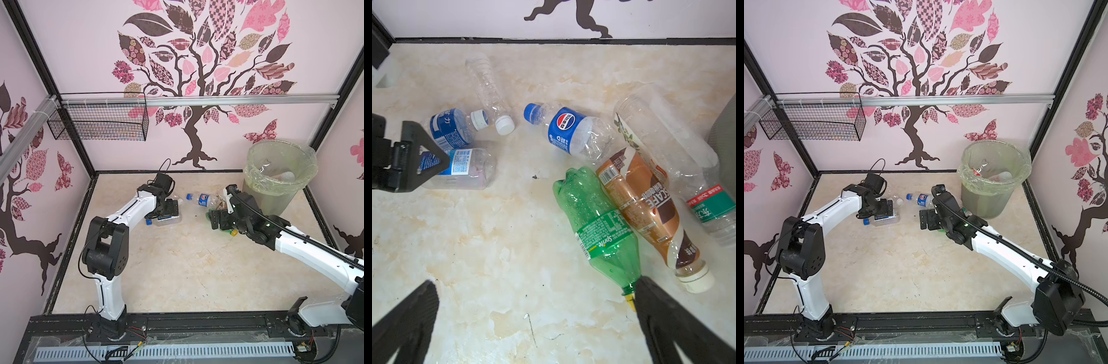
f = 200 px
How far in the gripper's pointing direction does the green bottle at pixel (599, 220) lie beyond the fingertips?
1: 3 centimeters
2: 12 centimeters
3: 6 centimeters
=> 2: 12 centimeters
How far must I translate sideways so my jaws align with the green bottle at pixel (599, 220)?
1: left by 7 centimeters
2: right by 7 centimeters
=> 2: right by 7 centimeters
